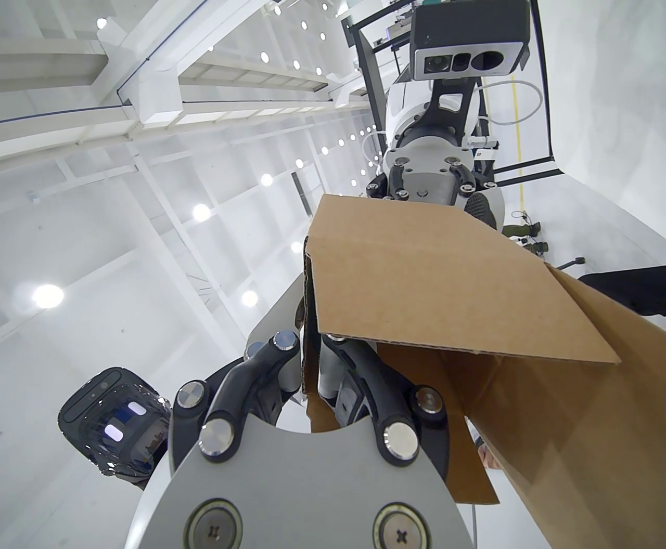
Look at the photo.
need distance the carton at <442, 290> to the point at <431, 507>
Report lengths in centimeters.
Estimated: 5.6 cm.

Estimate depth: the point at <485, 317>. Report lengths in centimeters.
I'd say 7.4 cm.

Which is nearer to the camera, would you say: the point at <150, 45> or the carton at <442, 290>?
Going with the carton at <442, 290>.

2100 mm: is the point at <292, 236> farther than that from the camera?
yes

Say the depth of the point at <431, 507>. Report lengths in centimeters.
Approximately 4.7 cm.

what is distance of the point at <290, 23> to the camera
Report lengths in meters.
About 4.630 m.

